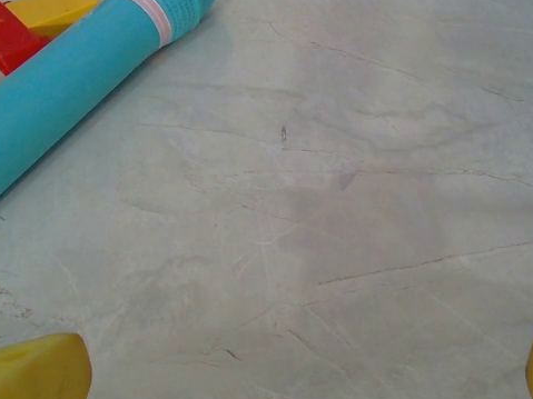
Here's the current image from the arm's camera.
The teal toy microphone: lateral and vertical shift needed to align the TCP? Report lengths in millimeters. Roughly is fine. Left: 105 mm; up: 36 mm
How much approach distance remains between the fingertips and the teal toy microphone? Report lengths in millimeters. Roughly is fine. Approx. 137 mm
